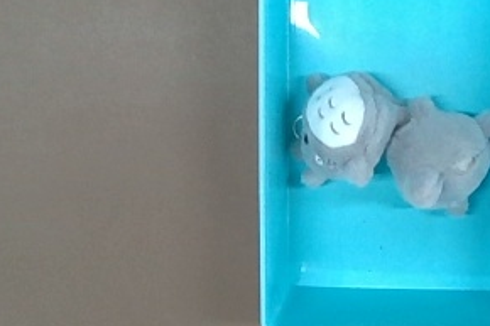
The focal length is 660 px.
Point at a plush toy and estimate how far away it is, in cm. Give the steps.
Position in the image: (443, 154)
Endpoints: (388, 146), (489, 166)
Apparent size = √((489 − 388)² + (166 − 146)²) = 103 px
Real size ≈ 8.8 cm
Distance from the camera = focal length × real size / apparent size = 660 × 8.8 / 103 = 56.4 cm
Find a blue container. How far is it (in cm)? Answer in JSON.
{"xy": [462, 24], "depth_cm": 59.9}
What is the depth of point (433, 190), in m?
0.541
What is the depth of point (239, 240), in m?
0.635
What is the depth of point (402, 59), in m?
0.606
